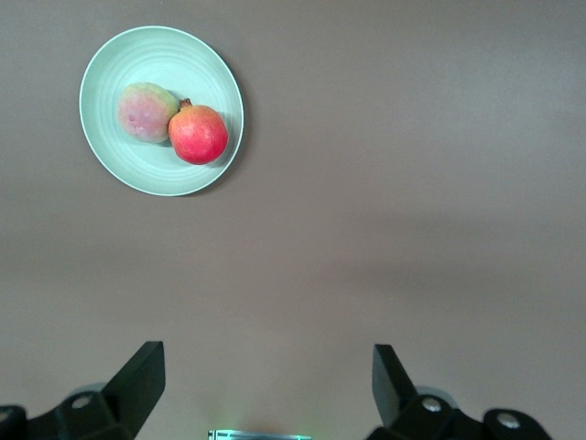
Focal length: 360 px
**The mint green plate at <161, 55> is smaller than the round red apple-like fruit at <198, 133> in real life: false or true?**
false

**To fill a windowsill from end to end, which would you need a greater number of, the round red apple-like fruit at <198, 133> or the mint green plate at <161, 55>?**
the round red apple-like fruit

